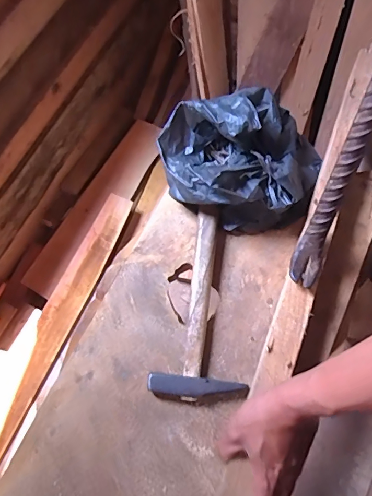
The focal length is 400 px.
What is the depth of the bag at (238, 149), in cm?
56.6
